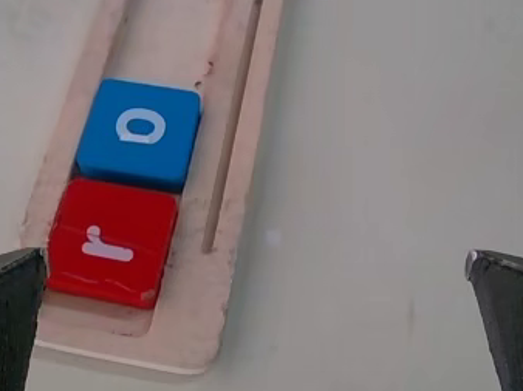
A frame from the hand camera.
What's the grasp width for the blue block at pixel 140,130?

0.032 m

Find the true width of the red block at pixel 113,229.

0.032 m

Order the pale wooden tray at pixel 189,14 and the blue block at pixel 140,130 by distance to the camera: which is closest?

the blue block

